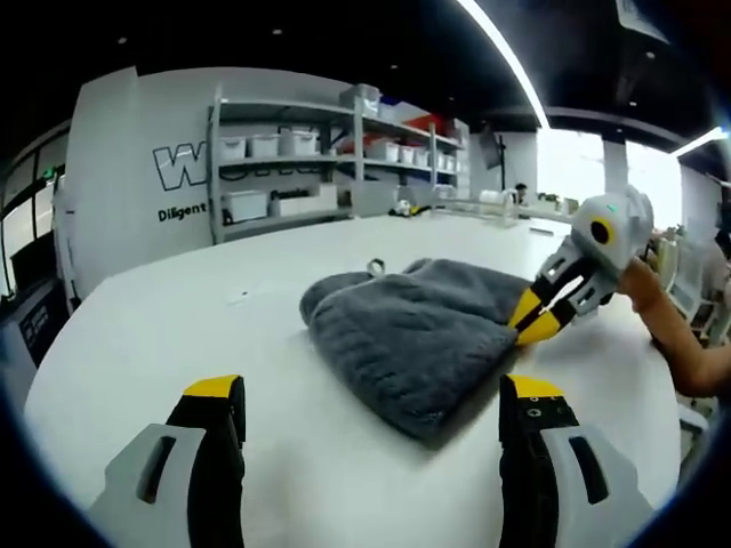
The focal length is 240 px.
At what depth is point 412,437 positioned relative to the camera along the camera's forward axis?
13.3cm

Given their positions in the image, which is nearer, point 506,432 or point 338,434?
point 506,432

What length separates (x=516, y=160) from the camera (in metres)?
4.781

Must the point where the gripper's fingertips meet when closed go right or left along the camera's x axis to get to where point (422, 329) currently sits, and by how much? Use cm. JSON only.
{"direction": "right", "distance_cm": 4.3}

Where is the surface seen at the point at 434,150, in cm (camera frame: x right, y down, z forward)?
(96.5, -186.0, 324.7)

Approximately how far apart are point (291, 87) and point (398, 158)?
1731 millimetres

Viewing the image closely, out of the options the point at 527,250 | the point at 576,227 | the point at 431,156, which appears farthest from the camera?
the point at 431,156

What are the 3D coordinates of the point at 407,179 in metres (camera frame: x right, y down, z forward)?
(0.632, -1.621, 3.970)

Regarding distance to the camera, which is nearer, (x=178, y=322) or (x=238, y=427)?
(x=238, y=427)

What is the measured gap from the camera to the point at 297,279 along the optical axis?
42.8 centimetres

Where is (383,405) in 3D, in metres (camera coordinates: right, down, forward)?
(0.008, 0.084, 0.138)

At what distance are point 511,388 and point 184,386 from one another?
254 mm

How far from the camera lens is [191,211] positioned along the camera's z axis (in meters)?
1.891

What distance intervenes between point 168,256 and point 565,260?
2735 millimetres

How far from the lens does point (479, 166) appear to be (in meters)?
5.120

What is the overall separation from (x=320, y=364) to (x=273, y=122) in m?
2.954

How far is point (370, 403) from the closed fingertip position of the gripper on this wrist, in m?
0.049

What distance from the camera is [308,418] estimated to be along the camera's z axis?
0.494ft

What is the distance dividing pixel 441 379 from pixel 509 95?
5243 millimetres

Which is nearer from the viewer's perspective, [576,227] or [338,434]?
[338,434]

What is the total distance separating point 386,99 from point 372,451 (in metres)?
4.473

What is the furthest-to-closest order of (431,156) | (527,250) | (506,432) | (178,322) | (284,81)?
(431,156), (284,81), (527,250), (178,322), (506,432)

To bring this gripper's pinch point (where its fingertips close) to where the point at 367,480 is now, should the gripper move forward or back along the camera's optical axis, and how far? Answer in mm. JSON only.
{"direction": "back", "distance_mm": 21}

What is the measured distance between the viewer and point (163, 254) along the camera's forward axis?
174.7cm

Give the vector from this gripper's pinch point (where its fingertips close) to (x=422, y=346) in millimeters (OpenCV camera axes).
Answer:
(39, 2, 41)

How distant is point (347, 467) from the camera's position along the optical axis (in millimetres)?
113

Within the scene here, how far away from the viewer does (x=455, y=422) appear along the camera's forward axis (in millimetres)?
141
